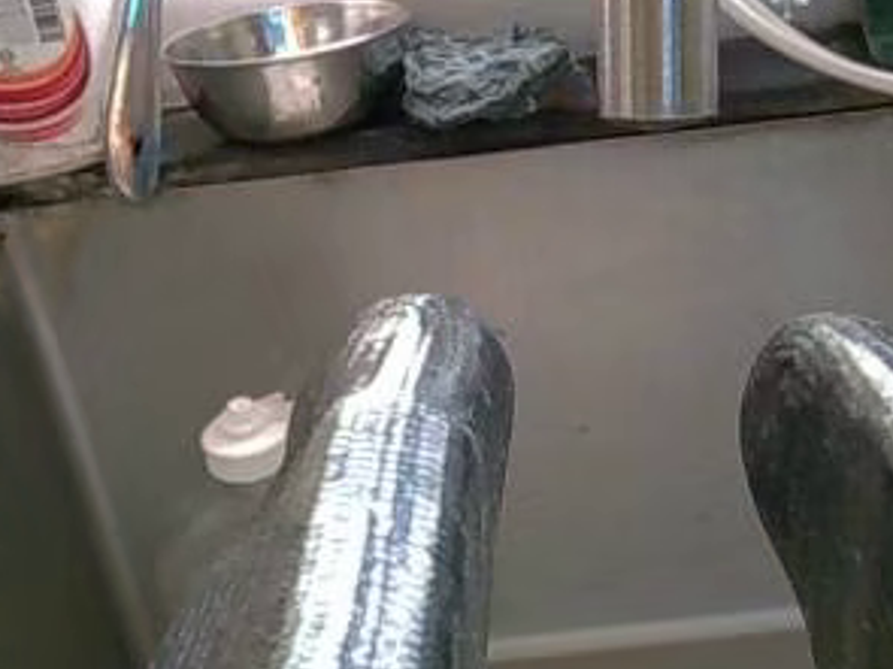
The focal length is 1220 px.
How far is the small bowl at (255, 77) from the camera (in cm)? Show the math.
Physical size ≈ 7.0 cm
Endpoints: (183, 86), (390, 61)
Apparent size = √((390 - 183)² + (86 - 61)²) = 209 px
Depth = focal length × physical size / apparent size = 1220 × 7.0 / 209 = 40.9 cm
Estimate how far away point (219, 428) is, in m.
0.388
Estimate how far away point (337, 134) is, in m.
0.416
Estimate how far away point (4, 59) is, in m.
0.394
